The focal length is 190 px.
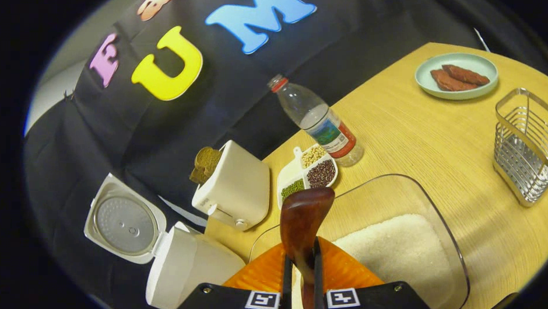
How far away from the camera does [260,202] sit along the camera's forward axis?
1.401 ft

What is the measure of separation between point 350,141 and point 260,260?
11.16 inches

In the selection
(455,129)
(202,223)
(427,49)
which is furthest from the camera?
(202,223)

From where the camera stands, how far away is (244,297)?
0.196 ft

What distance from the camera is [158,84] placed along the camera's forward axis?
0.620 m

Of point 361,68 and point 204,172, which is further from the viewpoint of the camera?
point 361,68

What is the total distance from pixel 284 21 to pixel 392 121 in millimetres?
549

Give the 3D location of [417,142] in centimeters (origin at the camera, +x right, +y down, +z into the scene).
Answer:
(25.1, -2.7, 26.0)

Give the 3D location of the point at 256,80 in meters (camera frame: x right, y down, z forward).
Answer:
(-0.071, -0.309, 0.640)

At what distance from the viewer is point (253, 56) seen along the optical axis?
1.945 ft

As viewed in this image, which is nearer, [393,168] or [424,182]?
[424,182]

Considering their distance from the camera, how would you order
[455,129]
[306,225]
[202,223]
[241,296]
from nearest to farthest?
[241,296], [306,225], [455,129], [202,223]

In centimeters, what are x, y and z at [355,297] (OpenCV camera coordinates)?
(3.3, 7.1, 5.3)

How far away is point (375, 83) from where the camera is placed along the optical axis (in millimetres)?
500

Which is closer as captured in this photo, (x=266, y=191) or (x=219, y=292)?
(x=219, y=292)

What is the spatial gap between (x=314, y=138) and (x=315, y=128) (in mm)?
28

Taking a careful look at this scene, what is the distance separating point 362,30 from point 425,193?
2.232ft

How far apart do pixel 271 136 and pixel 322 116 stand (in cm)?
48.6

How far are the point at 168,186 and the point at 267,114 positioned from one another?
0.667 m

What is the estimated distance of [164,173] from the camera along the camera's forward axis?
830mm

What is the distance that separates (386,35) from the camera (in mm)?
484

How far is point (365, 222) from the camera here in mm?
235

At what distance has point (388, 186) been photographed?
0.250 meters
